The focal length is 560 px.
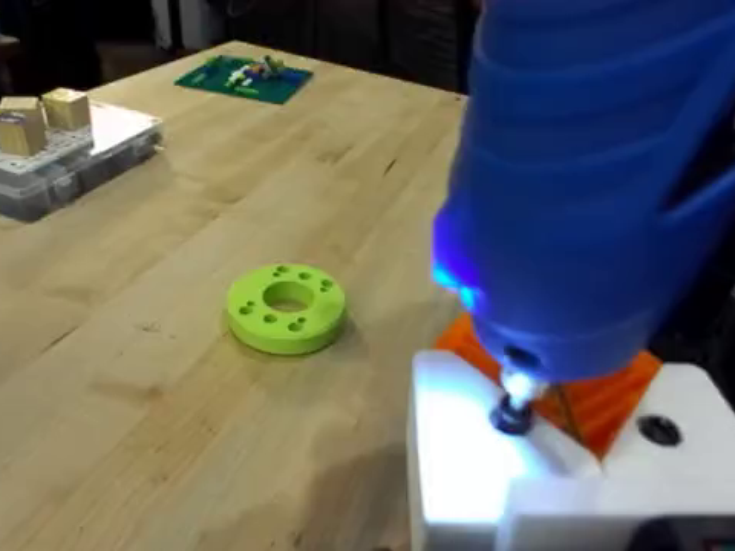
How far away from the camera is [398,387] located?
14.34 inches

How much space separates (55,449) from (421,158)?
1.545 ft

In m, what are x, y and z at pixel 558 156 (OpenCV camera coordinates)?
(0.025, -0.016, 0.072)

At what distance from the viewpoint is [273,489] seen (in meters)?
0.301

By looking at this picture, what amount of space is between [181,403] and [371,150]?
15.71 inches

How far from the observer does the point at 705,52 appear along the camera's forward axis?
0.062m

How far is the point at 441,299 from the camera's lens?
0.442 metres

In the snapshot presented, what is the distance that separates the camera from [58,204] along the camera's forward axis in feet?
1.610

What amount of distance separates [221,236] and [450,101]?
46.4cm

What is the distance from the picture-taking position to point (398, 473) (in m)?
0.314

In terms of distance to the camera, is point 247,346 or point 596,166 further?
point 247,346

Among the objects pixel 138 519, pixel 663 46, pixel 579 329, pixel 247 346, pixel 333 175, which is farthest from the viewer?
pixel 333 175

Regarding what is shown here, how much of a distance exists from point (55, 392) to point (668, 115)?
0.361 metres

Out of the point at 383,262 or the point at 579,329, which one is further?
the point at 383,262

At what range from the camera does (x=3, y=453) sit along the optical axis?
0.302m

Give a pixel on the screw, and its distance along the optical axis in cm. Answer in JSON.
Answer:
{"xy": [513, 415], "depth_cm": 9.6}

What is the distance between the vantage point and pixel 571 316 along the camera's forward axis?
0.082 meters

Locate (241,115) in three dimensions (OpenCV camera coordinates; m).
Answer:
(-0.154, -0.196, 0.694)
